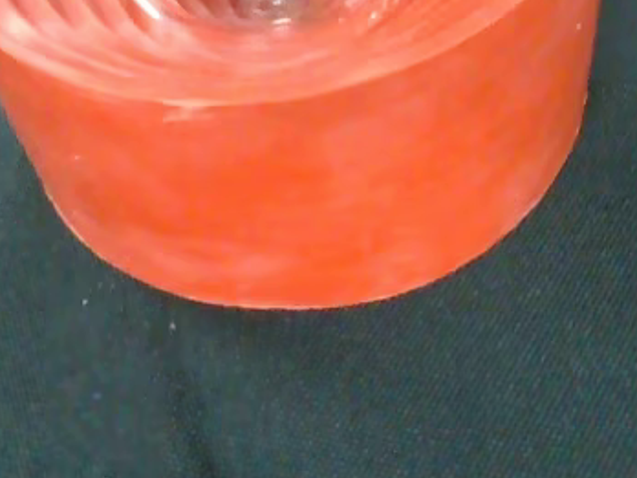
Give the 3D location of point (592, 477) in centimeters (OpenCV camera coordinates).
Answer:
(3.5, 3.0, 14.7)

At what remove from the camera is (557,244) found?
0.166m

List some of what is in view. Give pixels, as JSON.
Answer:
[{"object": "round stand", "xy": [280, 76]}]

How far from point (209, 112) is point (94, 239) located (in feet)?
0.162

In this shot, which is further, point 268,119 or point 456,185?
point 456,185

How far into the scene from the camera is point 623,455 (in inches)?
5.85

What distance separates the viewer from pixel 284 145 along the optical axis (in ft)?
0.426

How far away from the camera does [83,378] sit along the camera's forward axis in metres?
0.162

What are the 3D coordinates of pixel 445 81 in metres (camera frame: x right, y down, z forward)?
(0.015, -0.018, 0.129)

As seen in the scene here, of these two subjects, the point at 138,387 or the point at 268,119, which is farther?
the point at 138,387

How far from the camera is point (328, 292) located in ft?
0.525

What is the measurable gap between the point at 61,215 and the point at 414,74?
0.243 ft

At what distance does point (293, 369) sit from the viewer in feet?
0.523

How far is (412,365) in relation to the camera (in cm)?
15.8

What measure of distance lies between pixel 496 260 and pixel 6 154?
0.083 m

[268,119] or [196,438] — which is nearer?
[268,119]

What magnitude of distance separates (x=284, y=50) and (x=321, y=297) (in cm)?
3.6

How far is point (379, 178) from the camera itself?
13.9cm
